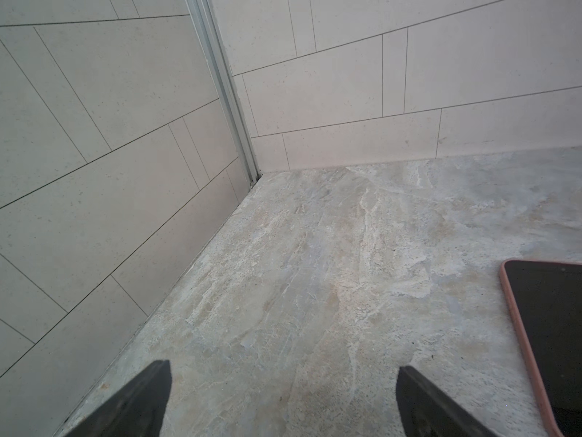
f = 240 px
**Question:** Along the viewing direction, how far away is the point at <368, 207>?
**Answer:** about 38.5 centimetres

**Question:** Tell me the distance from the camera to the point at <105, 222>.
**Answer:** about 32.4 centimetres

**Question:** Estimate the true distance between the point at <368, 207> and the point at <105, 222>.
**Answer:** about 37.7 centimetres

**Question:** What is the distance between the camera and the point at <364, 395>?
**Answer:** about 18.6 centimetres

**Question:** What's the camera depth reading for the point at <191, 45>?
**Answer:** about 46.7 centimetres

